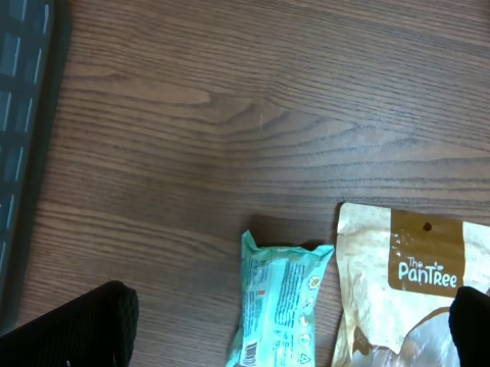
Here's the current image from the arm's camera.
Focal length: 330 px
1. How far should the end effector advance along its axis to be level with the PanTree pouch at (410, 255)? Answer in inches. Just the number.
6
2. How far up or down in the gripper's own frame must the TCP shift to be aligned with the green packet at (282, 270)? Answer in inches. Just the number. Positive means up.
-4
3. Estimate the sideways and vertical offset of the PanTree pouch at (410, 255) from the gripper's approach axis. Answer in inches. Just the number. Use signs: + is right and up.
4, -4
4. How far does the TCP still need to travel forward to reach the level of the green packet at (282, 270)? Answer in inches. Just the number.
5
